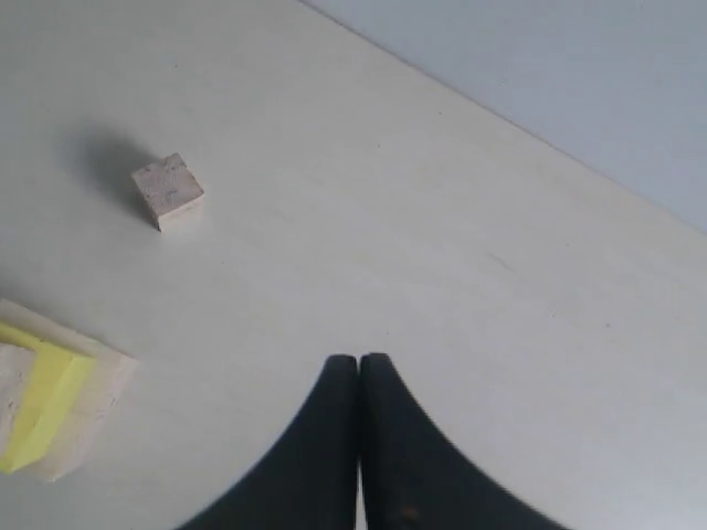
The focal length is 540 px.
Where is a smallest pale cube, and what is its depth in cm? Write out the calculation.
Pixel: (170, 190)
Opposite edges: (157, 163), (183, 215)
Size in the image = √((183 − 157)² + (215 − 163)²) = 58 px
True size ≈ 4.3 cm
Depth = focal length × true size / size in the image = 540 × 4.3 / 58 = 40.0 cm
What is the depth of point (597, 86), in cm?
45.7
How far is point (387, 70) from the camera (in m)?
0.52
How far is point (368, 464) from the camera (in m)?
0.09
